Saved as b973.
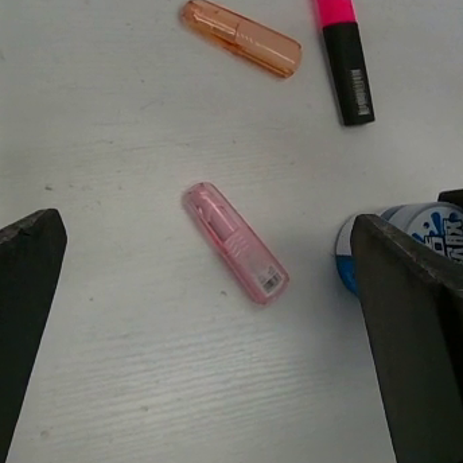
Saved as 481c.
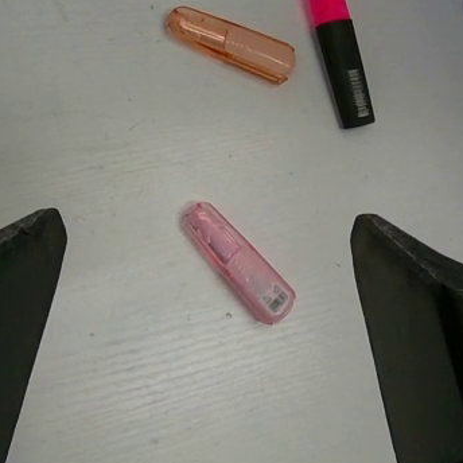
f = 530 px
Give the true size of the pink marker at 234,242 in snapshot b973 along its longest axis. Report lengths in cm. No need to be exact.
9cm
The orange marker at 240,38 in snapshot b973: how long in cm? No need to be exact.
9cm
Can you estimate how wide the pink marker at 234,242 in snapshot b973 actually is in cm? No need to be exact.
3cm
